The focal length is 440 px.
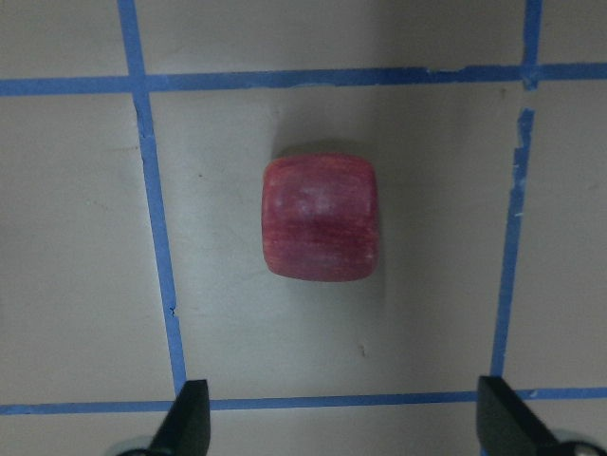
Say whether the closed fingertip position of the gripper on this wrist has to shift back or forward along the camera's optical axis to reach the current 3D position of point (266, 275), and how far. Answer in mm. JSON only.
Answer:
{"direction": "forward", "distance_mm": 119}

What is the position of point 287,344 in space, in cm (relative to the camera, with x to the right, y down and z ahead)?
(-1.3, 7.9, 29.6)

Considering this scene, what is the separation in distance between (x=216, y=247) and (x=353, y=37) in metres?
0.145

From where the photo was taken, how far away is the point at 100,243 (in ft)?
0.891

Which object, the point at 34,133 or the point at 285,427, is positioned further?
the point at 285,427

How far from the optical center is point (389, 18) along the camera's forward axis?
9.14 inches

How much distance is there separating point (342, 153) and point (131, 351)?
19.3 centimetres

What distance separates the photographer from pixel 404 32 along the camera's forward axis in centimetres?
23.4

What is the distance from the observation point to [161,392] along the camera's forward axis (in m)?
0.308

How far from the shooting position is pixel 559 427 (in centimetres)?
32.0

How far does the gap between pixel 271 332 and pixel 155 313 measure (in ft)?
0.254

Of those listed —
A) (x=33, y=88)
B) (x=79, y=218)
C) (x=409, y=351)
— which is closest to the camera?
(x=33, y=88)

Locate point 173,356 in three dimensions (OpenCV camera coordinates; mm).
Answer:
(-93, 90, 304)

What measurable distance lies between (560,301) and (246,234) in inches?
8.23

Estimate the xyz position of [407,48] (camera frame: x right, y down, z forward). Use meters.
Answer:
(0.054, -0.096, 0.237)

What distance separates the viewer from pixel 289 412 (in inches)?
12.48

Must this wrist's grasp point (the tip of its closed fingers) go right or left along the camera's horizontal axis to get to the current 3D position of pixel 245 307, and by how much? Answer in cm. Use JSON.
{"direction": "left", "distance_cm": 5.3}

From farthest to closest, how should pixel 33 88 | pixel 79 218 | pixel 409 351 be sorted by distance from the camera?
1. pixel 409 351
2. pixel 79 218
3. pixel 33 88

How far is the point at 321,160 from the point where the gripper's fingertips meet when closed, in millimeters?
126

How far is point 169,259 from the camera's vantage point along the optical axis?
0.282m

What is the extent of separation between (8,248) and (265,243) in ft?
0.538

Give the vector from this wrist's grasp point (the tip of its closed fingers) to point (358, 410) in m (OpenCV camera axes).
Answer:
(0.024, 0.074, 0.155)

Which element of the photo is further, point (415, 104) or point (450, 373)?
point (450, 373)

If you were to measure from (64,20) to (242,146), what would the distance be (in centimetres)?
11.3

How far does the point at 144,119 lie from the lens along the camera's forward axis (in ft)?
0.825

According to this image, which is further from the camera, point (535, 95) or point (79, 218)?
point (79, 218)

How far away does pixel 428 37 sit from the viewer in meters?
0.235
